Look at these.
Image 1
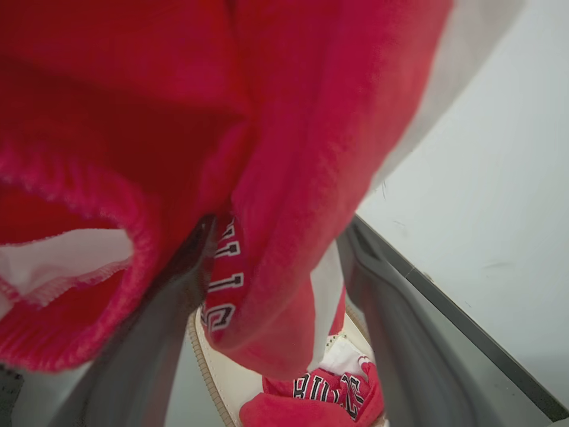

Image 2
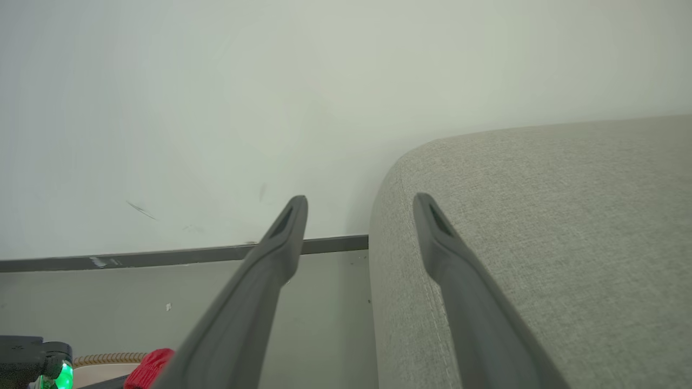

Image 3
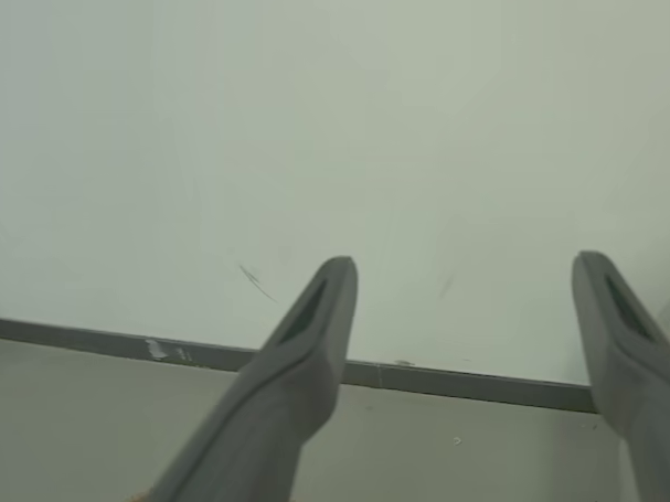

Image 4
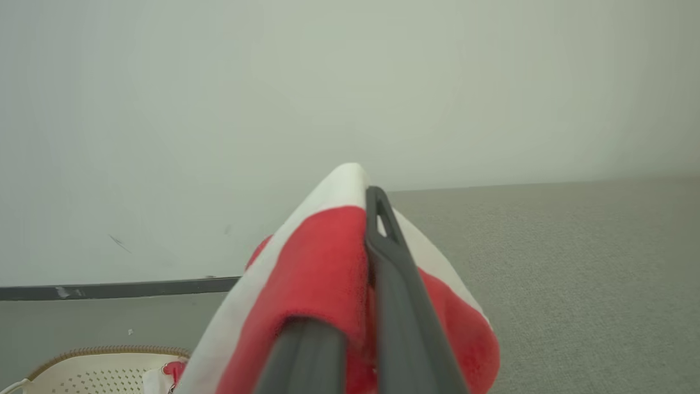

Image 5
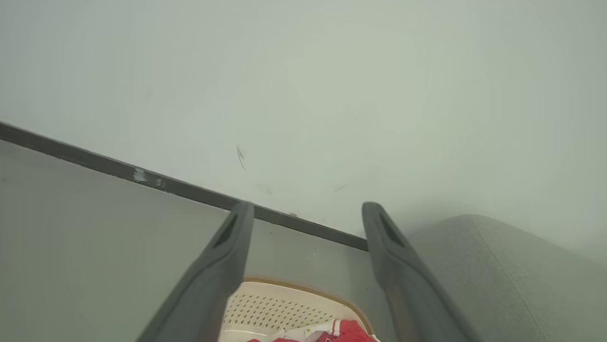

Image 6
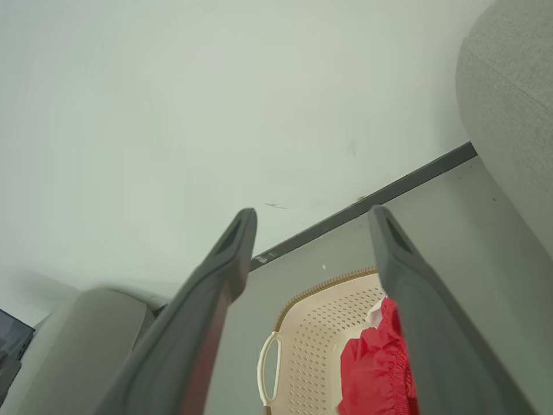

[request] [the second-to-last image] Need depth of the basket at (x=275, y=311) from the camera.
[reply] Approx. 18.9 inches
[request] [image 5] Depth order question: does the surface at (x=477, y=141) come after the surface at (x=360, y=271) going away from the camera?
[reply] No
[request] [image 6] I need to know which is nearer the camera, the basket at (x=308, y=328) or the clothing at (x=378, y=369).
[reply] The clothing
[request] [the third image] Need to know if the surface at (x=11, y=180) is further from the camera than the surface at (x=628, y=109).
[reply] Yes
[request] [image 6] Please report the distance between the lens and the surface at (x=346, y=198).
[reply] Approx. 27.6 inches
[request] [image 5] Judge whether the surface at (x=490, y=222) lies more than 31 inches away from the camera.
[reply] No
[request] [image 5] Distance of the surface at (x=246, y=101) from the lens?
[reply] Approx. 21.0 inches
